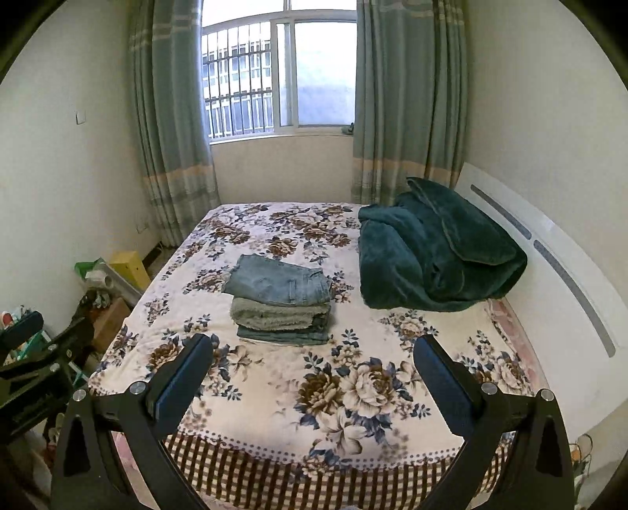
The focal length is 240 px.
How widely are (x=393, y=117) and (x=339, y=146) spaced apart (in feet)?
1.543

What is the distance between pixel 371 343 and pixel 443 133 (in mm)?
1592

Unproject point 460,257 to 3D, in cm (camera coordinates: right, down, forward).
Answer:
(60.4, -3.7, 85.4)

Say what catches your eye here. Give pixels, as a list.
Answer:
- white headboard [549,274]

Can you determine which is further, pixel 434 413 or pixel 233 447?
pixel 434 413

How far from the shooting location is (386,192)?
1.790 meters

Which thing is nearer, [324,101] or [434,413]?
[434,413]

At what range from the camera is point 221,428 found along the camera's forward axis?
1.814 ft

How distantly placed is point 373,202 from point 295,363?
4.789 feet

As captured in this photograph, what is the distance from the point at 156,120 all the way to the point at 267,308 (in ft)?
6.376

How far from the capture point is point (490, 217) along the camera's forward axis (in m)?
1.172

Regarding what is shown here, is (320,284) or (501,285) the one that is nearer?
(320,284)

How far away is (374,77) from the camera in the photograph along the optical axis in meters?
1.248

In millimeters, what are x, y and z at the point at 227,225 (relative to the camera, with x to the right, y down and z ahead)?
(-571, -279, 1545)

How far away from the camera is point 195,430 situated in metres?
0.534

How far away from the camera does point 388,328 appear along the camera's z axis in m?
0.879

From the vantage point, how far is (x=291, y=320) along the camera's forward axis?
0.722 meters

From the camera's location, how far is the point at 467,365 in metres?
0.707
